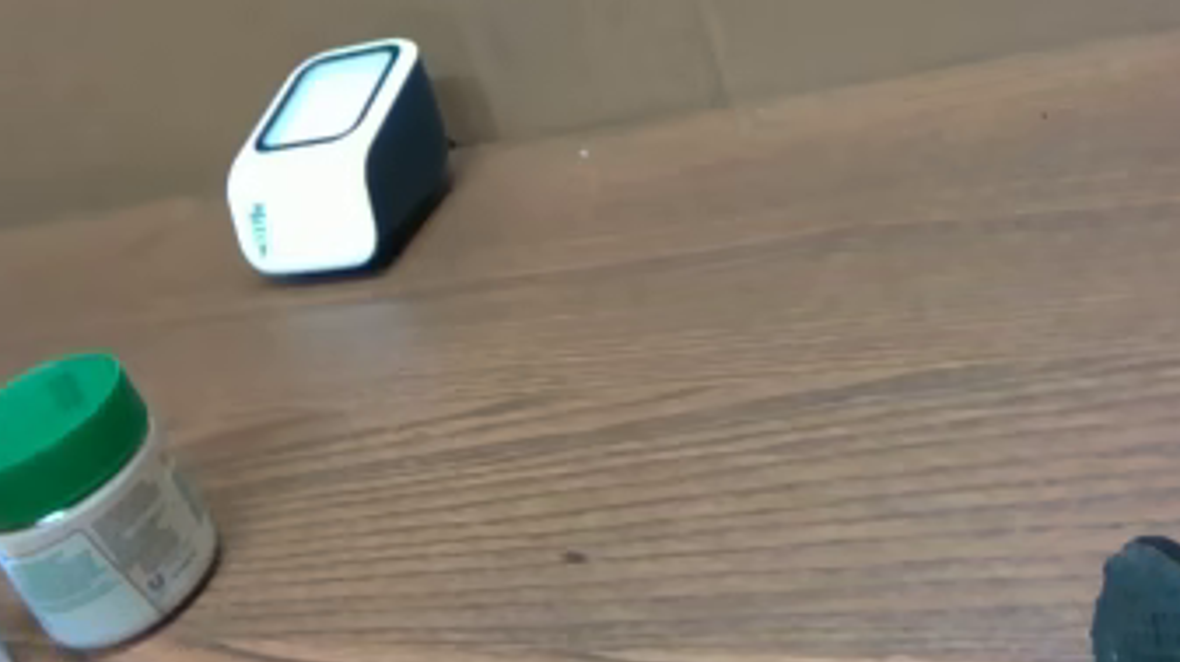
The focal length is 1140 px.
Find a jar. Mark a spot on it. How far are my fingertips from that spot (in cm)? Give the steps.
Where the fingertips would meet: pixel (554, 591), depth ≈ 9.5 cm
Jar: pixel (96, 527), depth ≈ 37.5 cm
Ahead = object depth − fingertip depth = 37.5 − 9.5 = 28.0 cm
Right of the fingertips ≈ -15.2 cm
Down from the fingertips ≈ 8.2 cm
Total distance = √(ahead² + right² + down²) = √(28.0² + (-15.2)² + 8.2²) = 32.9 cm
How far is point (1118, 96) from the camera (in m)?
0.513
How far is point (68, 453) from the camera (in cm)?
36.7
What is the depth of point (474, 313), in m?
0.525
